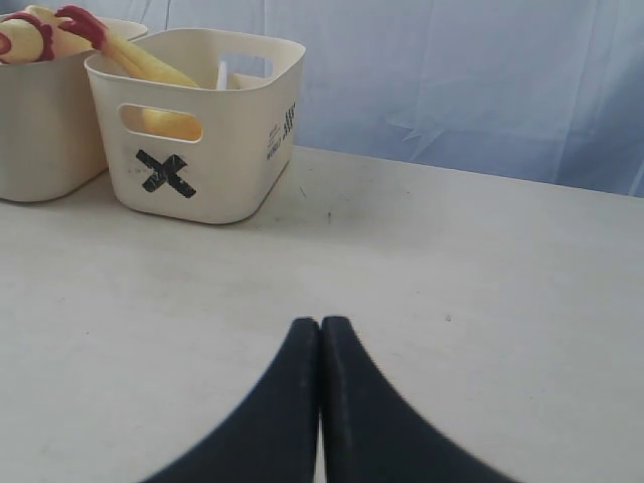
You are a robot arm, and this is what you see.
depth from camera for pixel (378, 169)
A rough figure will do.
65 centimetres
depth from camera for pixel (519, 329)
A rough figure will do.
41 centimetres
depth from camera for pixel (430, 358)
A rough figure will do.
37 centimetres
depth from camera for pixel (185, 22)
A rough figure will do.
78 centimetres
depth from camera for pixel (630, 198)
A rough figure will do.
65 centimetres
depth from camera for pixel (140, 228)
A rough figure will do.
48 centimetres
